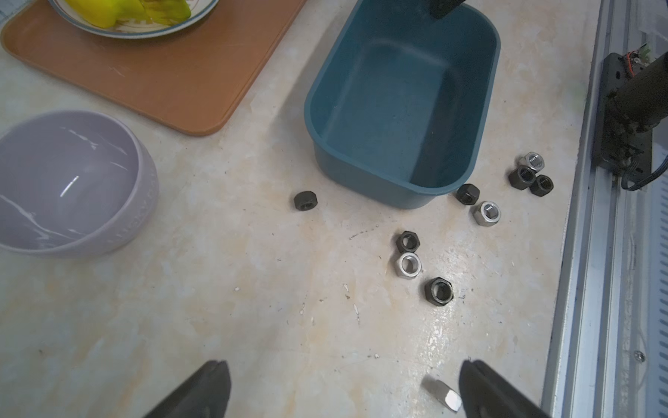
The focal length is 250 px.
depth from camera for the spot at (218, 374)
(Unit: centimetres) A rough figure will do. 8 centimetres.
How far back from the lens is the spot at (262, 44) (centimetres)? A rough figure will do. 33 centimetres.
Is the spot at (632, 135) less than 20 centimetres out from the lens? No.
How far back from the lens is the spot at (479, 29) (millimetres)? 312 millimetres.
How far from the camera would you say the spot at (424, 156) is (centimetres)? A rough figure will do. 30 centimetres.
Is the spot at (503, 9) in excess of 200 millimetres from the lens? Yes.
